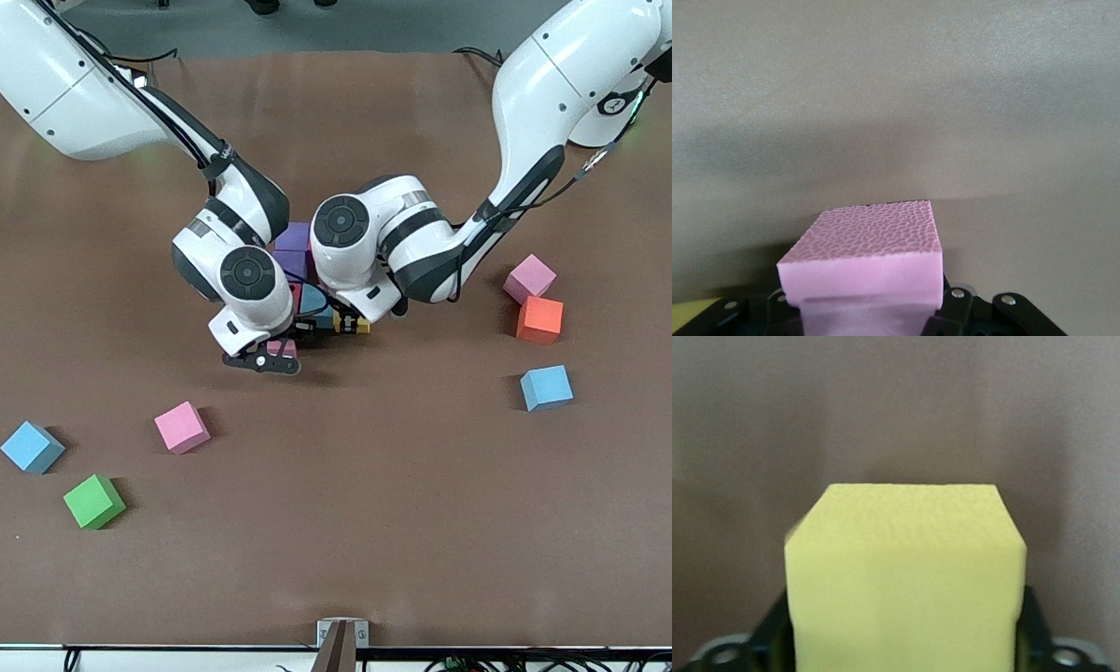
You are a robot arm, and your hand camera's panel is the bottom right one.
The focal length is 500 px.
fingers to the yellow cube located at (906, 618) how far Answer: About 41 millimetres
